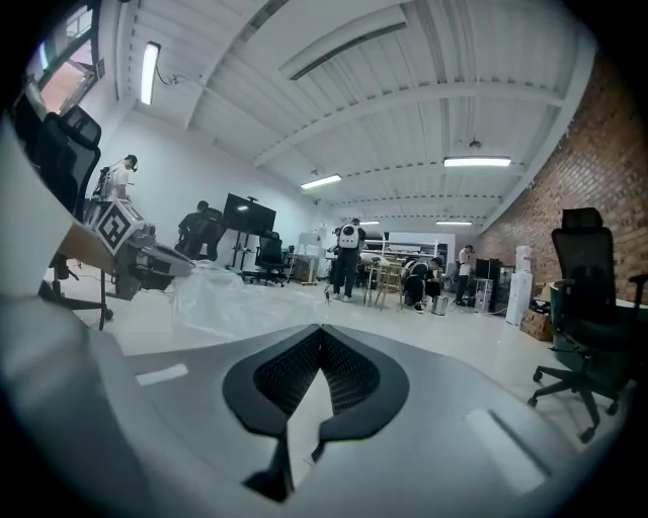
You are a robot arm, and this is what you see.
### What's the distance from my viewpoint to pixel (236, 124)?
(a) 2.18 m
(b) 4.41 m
a

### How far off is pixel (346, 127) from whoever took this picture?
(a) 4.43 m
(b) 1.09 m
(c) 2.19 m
c

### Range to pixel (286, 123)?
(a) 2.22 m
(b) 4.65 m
a

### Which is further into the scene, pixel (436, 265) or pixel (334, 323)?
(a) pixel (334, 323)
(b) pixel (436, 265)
b

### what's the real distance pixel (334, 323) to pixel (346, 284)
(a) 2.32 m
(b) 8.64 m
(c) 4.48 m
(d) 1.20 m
d

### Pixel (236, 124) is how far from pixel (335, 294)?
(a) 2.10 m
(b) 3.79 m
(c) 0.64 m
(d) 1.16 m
b

